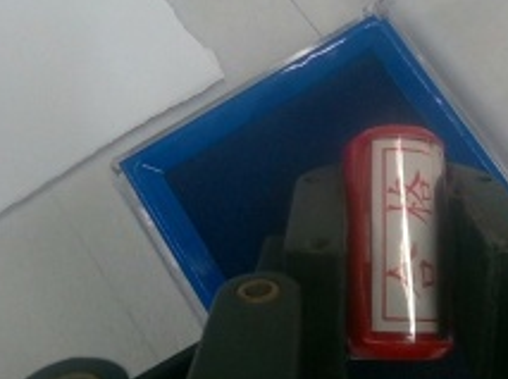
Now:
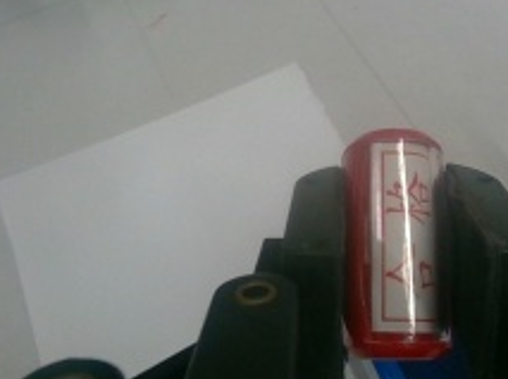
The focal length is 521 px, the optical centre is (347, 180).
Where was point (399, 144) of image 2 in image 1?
moved
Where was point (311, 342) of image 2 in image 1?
on the gripper
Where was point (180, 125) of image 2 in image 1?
out of view
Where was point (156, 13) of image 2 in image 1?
out of view
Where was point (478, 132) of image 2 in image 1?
out of view
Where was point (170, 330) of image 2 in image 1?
out of view
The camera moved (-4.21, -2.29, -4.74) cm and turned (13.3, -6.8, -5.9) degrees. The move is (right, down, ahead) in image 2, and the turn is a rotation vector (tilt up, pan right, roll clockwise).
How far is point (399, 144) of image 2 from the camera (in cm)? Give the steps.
Same point in image 1: it moved, so can't triangulate
Depth ~ 9.8 cm
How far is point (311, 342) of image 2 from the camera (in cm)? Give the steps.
Same point in image 1: it moves with the camera, so can't triangulate
Depth ~ 7.7 cm
